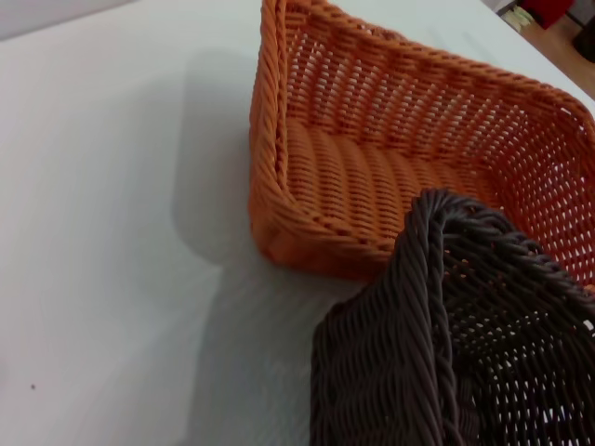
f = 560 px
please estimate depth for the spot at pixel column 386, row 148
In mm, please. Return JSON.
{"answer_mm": 473}
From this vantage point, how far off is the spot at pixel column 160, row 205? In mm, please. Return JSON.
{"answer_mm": 359}
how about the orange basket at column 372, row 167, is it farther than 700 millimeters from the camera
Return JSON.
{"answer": false}
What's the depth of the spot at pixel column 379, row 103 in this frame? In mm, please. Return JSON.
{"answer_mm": 443}
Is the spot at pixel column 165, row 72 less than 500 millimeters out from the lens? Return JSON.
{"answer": true}
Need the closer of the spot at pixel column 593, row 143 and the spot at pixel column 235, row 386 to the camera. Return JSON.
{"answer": "spot at pixel column 235, row 386"}
